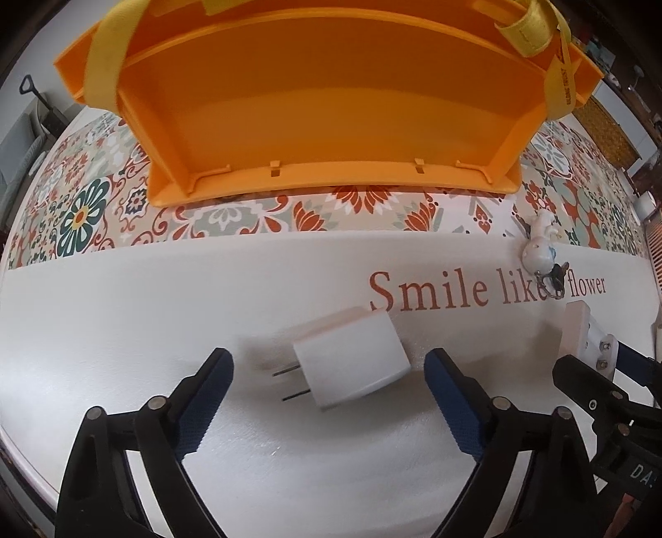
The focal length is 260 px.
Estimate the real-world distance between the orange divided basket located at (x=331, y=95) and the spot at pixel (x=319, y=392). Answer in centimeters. 14.1 centimeters
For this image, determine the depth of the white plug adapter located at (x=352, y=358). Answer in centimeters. 10.8 centimeters
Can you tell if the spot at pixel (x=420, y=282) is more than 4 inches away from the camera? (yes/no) yes
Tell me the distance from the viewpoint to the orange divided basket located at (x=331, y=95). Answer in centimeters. 10.3 centimeters
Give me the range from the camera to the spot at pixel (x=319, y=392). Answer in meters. 0.103 meters
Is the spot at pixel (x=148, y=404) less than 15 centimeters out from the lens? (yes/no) yes
